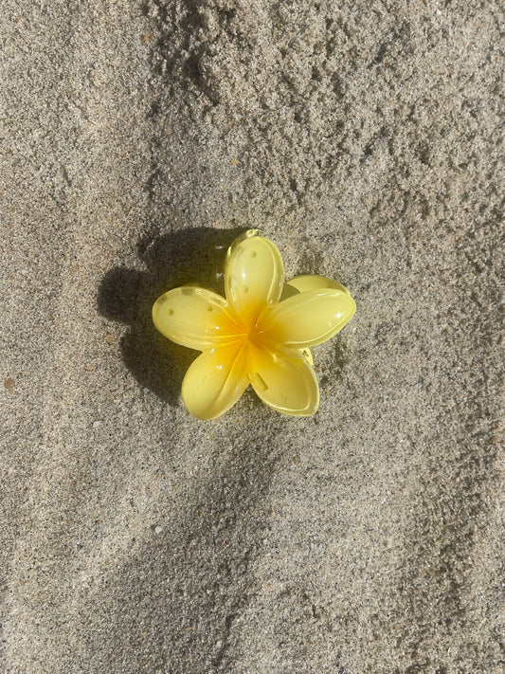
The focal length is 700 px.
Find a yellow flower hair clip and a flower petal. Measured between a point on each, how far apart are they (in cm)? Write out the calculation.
Yellow flower hair clip: pixel (253, 332), depth: about 26.7 cm
Flower petal: pixel (253, 277), depth: about 26.2 cm
Gap in the image plane: about 2.0 cm
Depth gap = 26.7 - 26.2 = 0.5 cm
Straight-line distance = sqrt(gap in the image plane^2 + depth gap^2) = sqrt(2.0^2 + 0.5^2) = 2.1 cm
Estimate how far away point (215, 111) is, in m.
0.273
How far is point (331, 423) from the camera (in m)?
0.284
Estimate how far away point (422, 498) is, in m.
0.284
